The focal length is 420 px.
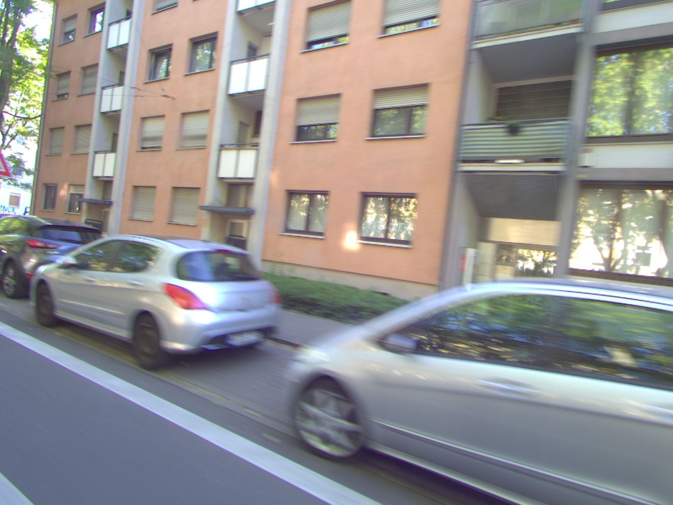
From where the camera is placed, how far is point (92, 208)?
20.4 m

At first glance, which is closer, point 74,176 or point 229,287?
point 229,287

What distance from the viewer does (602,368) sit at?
11.4 ft

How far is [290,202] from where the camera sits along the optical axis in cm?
1382

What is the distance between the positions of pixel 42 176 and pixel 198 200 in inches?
518

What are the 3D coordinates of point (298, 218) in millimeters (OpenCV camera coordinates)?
(-1245, -1075, 13881)

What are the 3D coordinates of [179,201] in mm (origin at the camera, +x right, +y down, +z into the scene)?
(-6202, -1936, 16967)

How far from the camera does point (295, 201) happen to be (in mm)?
14021

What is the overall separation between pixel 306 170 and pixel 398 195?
10.8 ft

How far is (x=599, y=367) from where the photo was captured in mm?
3498

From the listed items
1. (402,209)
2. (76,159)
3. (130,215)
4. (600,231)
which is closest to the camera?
(600,231)

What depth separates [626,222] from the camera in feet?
28.2

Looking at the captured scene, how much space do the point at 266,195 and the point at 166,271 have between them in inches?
362

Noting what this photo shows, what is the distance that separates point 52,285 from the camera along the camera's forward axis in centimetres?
619

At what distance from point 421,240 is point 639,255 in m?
4.81

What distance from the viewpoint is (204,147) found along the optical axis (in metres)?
16.0

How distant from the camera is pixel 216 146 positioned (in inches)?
603

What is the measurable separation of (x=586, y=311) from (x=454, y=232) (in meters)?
7.85

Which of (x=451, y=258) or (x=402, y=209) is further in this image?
(x=402, y=209)

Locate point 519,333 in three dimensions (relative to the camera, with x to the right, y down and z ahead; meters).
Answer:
(1.77, 0.75, 3.90)

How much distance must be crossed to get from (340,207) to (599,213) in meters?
6.64

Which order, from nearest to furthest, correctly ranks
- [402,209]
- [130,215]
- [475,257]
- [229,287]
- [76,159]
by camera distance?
[229,287] < [475,257] < [402,209] < [130,215] < [76,159]

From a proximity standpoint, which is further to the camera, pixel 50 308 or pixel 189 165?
pixel 189 165
